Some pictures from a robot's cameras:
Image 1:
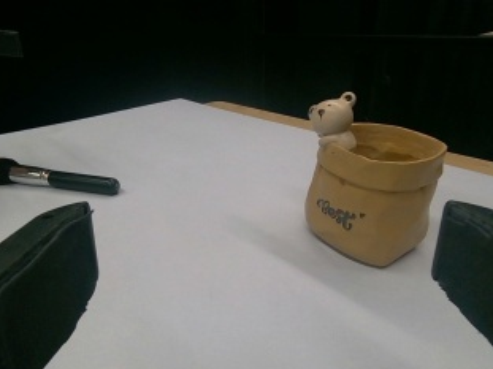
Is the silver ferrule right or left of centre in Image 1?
left
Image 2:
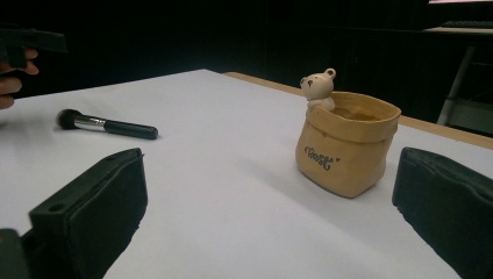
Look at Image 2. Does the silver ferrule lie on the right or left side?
left
